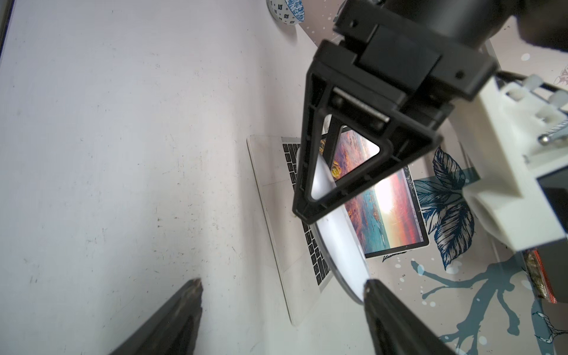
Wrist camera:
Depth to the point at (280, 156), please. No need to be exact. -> about 403 millimetres
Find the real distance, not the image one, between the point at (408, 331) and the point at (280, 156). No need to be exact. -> about 353 millimetres
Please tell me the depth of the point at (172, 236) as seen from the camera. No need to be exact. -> about 218 millimetres
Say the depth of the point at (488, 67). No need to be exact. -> about 78 millimetres
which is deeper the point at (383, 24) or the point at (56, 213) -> the point at (56, 213)
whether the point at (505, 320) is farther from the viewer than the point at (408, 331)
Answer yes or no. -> yes
